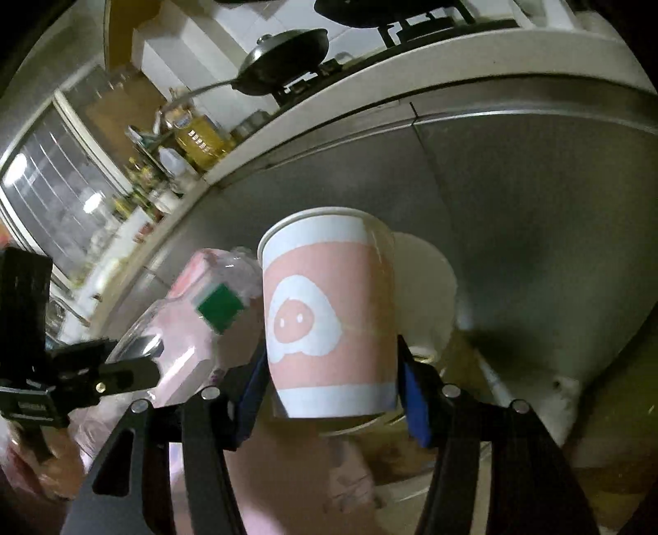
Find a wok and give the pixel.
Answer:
(288, 45)

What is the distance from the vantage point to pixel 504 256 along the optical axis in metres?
0.292

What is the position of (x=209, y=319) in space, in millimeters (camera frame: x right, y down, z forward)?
(-75, 23, 142)

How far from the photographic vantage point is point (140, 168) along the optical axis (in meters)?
0.949

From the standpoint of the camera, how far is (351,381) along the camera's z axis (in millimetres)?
80

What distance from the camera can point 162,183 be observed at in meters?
0.890

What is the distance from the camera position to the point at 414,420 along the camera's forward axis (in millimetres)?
76

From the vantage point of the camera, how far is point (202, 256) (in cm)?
44.4

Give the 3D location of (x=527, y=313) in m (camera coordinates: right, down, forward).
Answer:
(0.329, 0.053, 0.329)

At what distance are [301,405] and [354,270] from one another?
52 mm

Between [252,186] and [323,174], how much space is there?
0.975 feet

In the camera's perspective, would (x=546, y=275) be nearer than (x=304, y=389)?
No

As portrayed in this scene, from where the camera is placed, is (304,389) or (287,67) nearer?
(304,389)

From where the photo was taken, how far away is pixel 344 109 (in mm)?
264

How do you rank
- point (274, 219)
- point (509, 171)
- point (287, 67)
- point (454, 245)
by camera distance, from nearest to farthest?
point (509, 171), point (454, 245), point (287, 67), point (274, 219)

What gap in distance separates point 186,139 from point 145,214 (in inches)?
17.66

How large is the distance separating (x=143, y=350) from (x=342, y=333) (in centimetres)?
11.7

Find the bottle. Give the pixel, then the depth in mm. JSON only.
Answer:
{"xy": [198, 325], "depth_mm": 136}

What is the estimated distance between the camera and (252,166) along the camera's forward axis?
1.763 feet
